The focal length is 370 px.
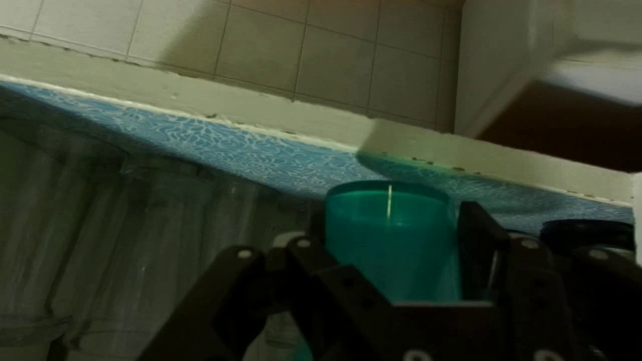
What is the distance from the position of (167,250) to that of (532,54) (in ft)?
1.11

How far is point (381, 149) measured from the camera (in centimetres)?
20.7

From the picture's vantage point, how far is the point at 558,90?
31.2 centimetres

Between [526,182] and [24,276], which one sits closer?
[526,182]

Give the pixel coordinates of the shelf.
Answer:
(225, 147)

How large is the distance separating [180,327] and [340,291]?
0.126 feet

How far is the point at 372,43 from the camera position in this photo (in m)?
0.61

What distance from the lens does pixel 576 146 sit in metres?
0.41

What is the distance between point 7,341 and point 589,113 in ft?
1.67

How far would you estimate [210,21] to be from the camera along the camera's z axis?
0.56 meters

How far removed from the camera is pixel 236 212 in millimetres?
330

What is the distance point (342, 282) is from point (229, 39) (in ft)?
1.78

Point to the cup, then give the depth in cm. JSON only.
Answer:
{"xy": [393, 251], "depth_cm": 14.9}

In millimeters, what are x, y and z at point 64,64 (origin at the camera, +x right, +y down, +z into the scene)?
(-130, -59, 185)

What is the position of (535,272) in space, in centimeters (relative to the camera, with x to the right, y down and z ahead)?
(5.8, 2.5, 10.2)

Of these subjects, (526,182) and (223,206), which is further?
(223,206)

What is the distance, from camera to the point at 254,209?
1.123 ft

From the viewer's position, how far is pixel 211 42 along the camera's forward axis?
55.2cm

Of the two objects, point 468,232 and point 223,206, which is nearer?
point 468,232
